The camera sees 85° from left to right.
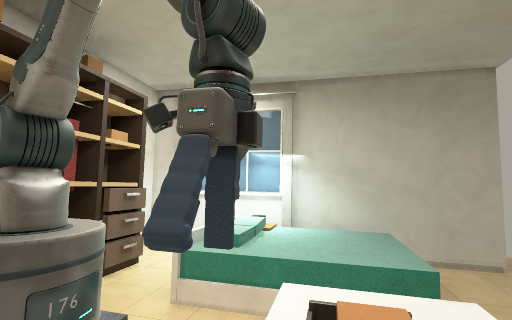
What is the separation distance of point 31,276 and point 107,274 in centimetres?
342.2

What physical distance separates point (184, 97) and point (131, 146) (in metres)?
3.867

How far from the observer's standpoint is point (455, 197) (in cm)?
402.1

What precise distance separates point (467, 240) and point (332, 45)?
327.3 centimetres

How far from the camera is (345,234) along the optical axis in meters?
3.745

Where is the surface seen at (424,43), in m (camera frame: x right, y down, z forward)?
(2.063, -1.426, 3.448)

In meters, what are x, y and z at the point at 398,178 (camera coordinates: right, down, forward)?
(2.139, 0.278, 4.228)

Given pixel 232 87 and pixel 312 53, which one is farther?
pixel 312 53

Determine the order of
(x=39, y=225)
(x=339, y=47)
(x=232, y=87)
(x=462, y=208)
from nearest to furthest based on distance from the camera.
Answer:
(x=232, y=87) → (x=39, y=225) → (x=339, y=47) → (x=462, y=208)

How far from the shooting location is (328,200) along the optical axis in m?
4.448

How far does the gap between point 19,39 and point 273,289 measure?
3050 mm

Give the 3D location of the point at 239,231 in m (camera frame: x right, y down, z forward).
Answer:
(-0.176, 0.761, 2.999)

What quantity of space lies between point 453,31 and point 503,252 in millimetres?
3002

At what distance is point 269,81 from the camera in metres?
4.822

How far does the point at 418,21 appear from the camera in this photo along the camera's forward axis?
2.998m

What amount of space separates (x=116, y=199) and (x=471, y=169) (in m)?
4.789

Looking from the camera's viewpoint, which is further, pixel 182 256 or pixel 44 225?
pixel 182 256

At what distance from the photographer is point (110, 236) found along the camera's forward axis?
328.1 centimetres

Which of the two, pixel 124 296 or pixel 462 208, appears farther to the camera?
pixel 462 208

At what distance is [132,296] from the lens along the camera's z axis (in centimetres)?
273.7

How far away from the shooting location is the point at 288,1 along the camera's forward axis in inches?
107.17

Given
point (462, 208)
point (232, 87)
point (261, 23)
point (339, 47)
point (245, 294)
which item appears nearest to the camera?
point (232, 87)

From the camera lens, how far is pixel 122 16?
303.1 cm
